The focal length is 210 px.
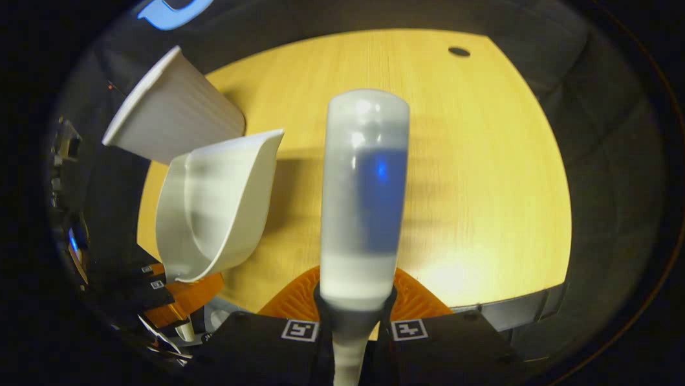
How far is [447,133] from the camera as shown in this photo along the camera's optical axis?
0.259m

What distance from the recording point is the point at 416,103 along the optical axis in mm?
284

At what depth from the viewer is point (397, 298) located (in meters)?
0.096

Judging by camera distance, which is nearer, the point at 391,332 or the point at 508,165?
the point at 391,332

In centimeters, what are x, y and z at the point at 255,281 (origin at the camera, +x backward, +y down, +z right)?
(-28.0, 16.0, -13.9)

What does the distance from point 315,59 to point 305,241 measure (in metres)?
0.428

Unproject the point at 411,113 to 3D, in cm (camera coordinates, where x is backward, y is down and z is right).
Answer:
(-28.2, -13.9, 10.6)

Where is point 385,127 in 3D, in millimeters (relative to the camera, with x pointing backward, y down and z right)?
(-83, -32, 18)

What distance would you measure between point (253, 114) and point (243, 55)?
0.344 meters

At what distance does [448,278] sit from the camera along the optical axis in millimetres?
212

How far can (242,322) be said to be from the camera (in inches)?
2.54

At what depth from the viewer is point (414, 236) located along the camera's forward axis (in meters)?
0.240

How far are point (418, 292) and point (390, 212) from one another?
0.059m

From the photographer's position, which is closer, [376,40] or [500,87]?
[500,87]

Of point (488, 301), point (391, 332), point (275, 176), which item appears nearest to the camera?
point (391, 332)

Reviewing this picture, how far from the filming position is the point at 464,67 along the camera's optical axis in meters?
0.277

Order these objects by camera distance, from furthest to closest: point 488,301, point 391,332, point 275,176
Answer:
point 275,176
point 488,301
point 391,332

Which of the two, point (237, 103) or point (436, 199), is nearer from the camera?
point (436, 199)

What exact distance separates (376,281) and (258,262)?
0.254m

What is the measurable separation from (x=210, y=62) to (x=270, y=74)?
0.320 meters

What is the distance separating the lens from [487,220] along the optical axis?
0.215 m

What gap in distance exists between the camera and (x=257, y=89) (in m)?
0.399

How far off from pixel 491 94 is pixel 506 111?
0.046 metres
